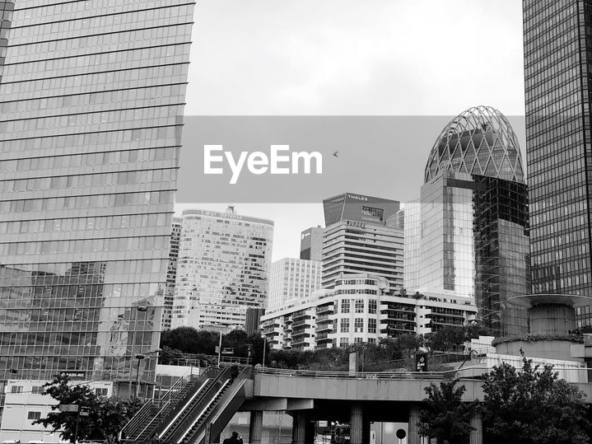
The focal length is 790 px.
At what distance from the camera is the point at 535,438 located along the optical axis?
43288mm

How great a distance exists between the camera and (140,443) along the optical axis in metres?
49.0

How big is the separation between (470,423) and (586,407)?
8698 mm

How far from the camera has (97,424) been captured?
54.6 metres

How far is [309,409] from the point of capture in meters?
65.8

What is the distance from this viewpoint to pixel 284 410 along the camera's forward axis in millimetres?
62965

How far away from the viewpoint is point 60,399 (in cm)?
5243

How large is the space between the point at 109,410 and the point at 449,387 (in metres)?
22.6

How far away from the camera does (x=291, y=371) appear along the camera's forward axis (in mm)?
62274

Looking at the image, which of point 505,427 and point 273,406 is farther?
point 273,406

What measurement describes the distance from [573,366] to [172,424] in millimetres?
29523

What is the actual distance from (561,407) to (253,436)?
1093 inches

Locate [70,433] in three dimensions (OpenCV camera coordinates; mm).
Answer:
(-14281, 13354, 52055)

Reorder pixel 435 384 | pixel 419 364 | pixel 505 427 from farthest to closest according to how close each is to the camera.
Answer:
pixel 419 364
pixel 435 384
pixel 505 427

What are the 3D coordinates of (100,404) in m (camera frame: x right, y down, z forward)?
(-13.02, 12.05, 54.40)

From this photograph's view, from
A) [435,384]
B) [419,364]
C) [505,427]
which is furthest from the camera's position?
[419,364]

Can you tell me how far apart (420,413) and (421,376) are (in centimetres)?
800

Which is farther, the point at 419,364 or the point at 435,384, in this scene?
the point at 419,364

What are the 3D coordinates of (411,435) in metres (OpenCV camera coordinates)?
(9.28, 16.96, 64.08)

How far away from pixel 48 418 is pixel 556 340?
40.6m

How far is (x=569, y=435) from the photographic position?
44321mm

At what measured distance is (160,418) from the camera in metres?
52.7

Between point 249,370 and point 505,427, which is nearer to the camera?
point 505,427
